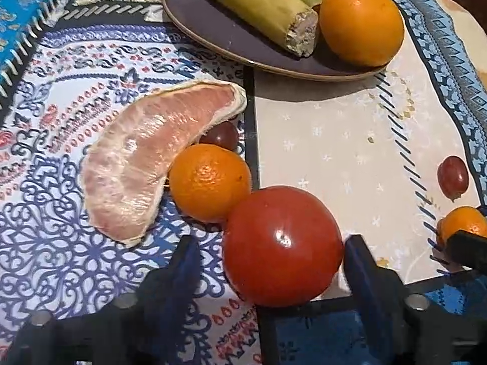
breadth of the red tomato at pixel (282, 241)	1.8 in
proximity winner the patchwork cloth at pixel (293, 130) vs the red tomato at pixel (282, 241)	the red tomato
